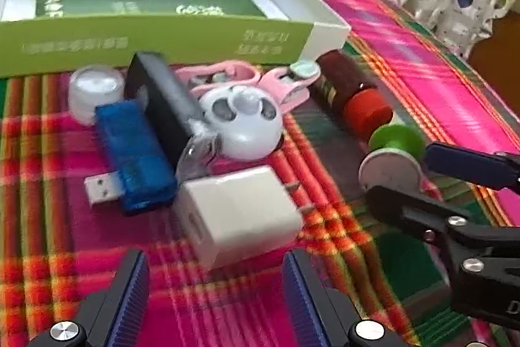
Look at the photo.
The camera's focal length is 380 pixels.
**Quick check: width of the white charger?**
The white charger: about 4.4 centimeters.

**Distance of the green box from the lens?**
Its depth is about 24.8 centimeters.

